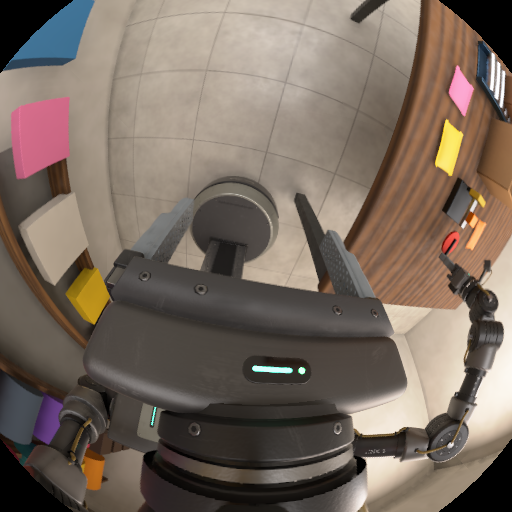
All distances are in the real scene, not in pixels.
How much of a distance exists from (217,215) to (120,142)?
0.927 meters

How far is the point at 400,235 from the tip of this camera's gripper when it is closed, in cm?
48.5

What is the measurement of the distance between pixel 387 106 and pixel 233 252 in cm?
134.5

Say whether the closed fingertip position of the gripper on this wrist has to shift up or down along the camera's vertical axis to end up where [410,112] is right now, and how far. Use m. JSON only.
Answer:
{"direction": "up", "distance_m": 0.286}

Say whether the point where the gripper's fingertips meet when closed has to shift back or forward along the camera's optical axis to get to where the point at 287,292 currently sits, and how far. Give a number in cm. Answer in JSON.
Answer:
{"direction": "back", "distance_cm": 8.3}

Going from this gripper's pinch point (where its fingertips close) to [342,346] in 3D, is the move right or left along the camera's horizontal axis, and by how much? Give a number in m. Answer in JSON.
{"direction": "right", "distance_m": 0.024}

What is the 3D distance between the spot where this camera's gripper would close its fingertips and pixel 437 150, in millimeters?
510

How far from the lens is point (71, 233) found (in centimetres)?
57.0

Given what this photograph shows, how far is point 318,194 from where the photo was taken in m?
1.147

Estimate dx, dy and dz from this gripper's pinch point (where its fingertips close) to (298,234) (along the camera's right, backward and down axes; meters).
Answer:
(0.305, -1.199, -0.130)

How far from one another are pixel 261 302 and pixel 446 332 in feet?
11.346

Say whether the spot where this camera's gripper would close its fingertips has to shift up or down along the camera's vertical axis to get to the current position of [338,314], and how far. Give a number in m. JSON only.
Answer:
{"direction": "down", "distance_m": 0.048}

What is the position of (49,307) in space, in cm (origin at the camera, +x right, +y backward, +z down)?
(-97.0, -47.9, 24.2)

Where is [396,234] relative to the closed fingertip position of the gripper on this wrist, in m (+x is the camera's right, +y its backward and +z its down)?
(0.384, -0.270, -0.033)

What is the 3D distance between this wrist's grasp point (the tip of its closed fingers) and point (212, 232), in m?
0.957

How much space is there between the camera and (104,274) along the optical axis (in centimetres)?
126.3

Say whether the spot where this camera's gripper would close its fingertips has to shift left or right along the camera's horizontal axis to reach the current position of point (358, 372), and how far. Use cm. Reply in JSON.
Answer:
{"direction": "right", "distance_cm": 2.8}

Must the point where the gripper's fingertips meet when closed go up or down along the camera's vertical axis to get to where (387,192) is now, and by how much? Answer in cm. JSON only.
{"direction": "up", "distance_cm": 12.3}

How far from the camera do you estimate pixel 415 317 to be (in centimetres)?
215.4

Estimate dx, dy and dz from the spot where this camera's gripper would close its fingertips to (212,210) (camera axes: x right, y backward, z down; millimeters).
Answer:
(-237, -827, -218)
